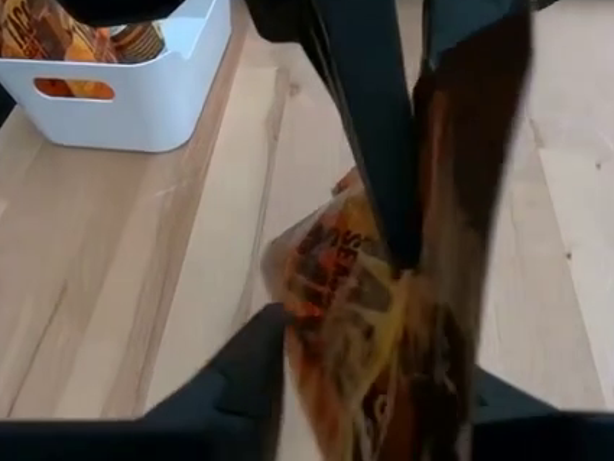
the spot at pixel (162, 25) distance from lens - 441 mm.
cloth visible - No.
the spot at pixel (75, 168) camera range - 341 mm.
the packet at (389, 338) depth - 83 mm.
